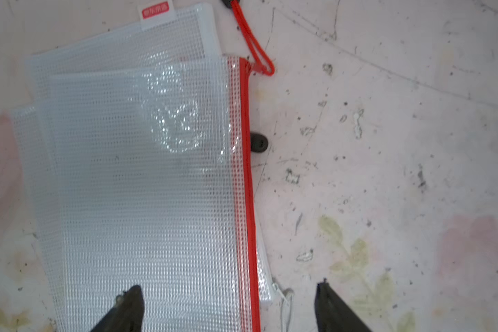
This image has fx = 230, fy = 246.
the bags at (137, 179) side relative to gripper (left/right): Left.
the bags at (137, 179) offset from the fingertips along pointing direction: 10.8 cm.
